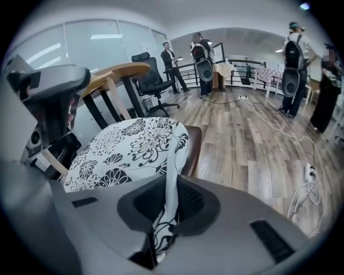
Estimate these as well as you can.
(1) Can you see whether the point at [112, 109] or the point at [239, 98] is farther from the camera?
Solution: the point at [239, 98]
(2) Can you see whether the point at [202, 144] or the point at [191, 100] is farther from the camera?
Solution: the point at [191, 100]
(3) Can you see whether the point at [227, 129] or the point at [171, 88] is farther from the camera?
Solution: the point at [171, 88]
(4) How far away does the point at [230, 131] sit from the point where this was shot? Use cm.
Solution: 73.4 centimeters
